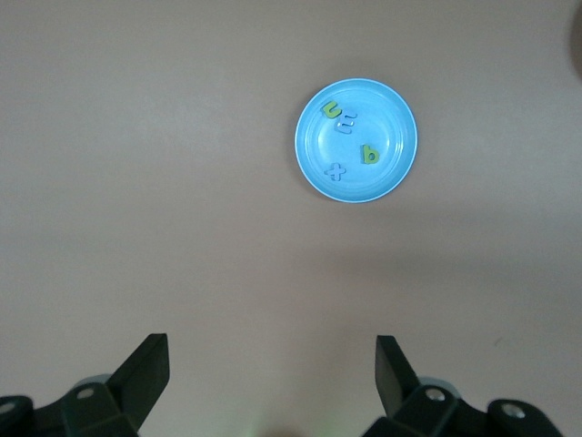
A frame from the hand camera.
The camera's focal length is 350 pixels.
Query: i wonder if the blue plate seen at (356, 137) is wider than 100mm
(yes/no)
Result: yes
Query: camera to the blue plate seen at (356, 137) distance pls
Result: I'd estimate 0.60m.
